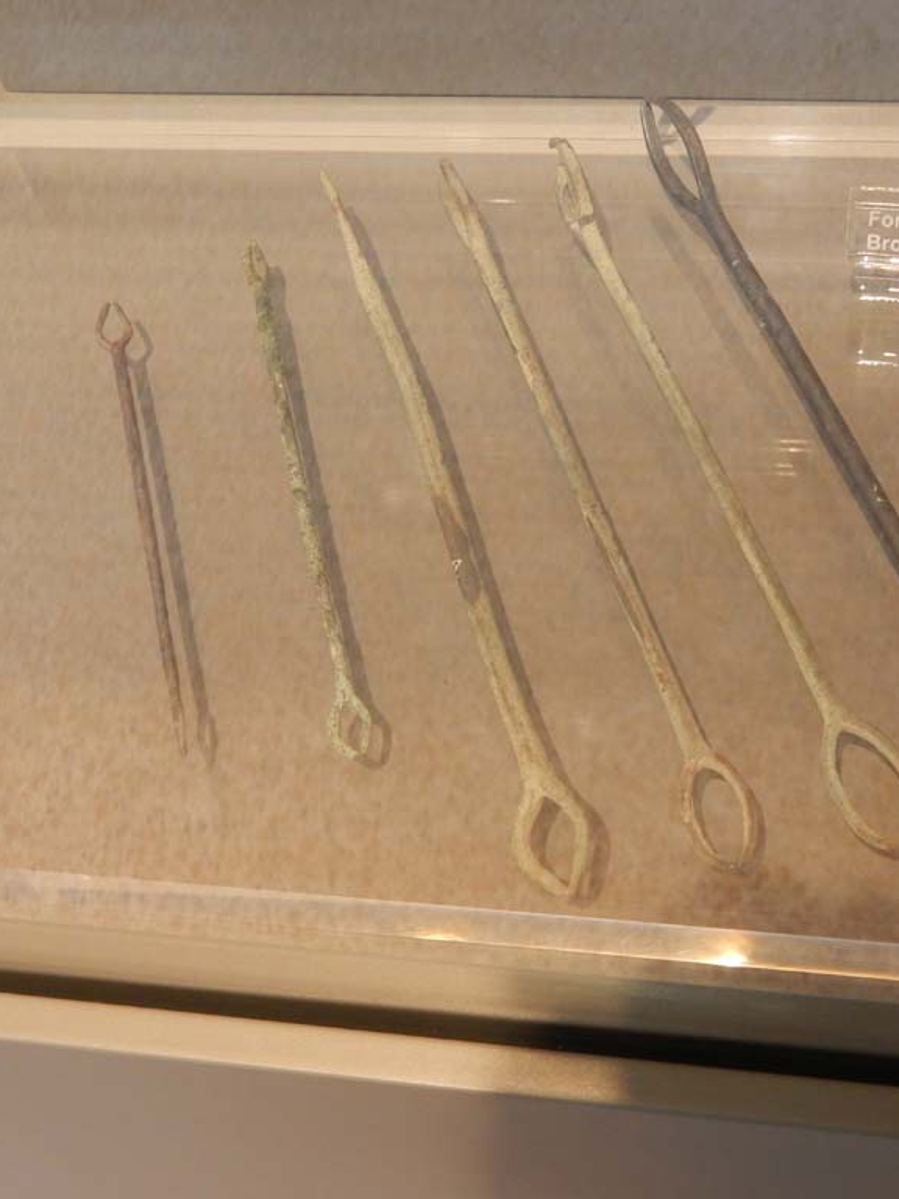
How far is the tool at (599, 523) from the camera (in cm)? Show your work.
Edges: (441, 172), (757, 852)
Real size across the view ≈ 16.0 cm
Size in the image = √((757 − 441)² + (852 − 172)²) = 750 px
Focal length ≈ 1980 px
Depth = focal length × real size ÷ size in the image = 1980 × 16.0 ÷ 750 = 42.2 cm
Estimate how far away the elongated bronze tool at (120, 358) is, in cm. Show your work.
Edges: (105, 303), (188, 740)
Real size across the view ≈ 9.7 cm
Size in the image = √((188 − 105)² + (740 − 303)²) = 445 px
Depth = focal length × real size ÷ size in the image = 1980 × 9.7 ÷ 445 = 43.2 cm
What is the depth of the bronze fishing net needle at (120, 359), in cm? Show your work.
Edges: (105, 303), (189, 742)
Real size across the view ≈ 9.8 cm
Size in the image = √((189 − 105)² + (742 − 303)²) = 447 px
Depth = focal length × real size ÷ size in the image = 1980 × 9.8 ÷ 447 = 43.4 cm
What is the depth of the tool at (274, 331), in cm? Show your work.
Edges: (247, 247), (366, 766)
Real size across the view ≈ 11.6 cm
Size in the image = √((366 − 247)² + (766 − 247)²) = 532 px
Depth = focal length × real size ÷ size in the image = 1980 × 11.6 ÷ 532 = 43.2 cm
